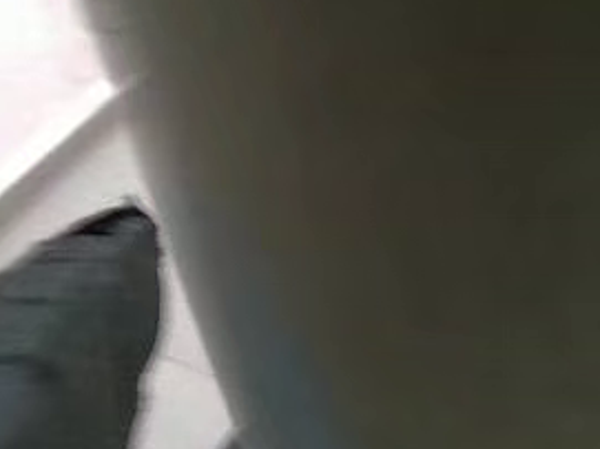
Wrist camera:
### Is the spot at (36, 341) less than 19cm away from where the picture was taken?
yes

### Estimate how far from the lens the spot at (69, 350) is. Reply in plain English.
About 7.8cm.

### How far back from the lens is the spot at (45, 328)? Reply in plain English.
Close to 7.8cm.

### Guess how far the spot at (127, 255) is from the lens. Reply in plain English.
Looks like 9.3cm.

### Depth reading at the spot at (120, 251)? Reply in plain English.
Estimated at 9.4cm.

